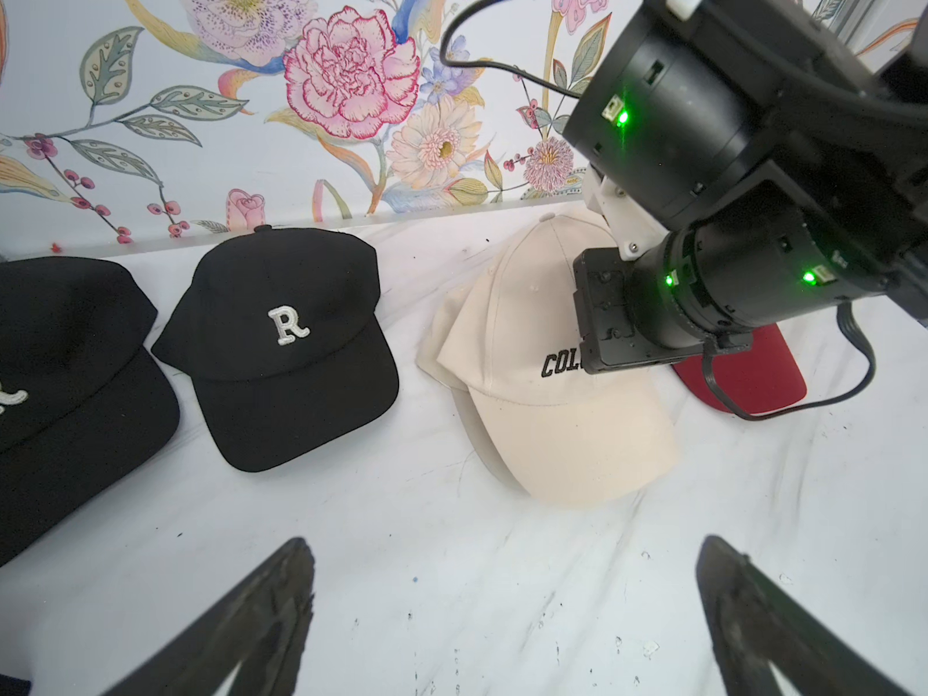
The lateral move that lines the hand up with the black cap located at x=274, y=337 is 206 millimetres left.
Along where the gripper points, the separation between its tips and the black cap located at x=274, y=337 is 248 millimetres.
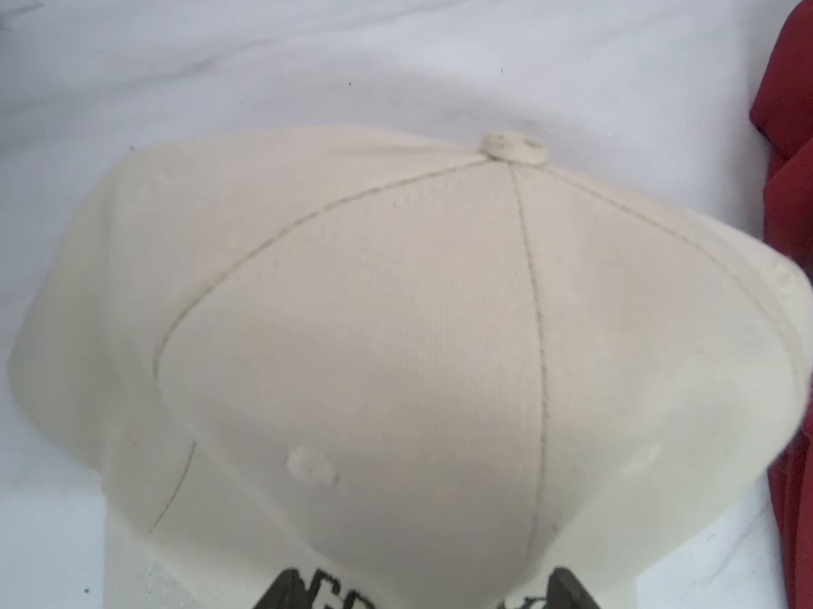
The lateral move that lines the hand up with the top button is 17 millimetres right.
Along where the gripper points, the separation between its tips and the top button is 36 millimetres.
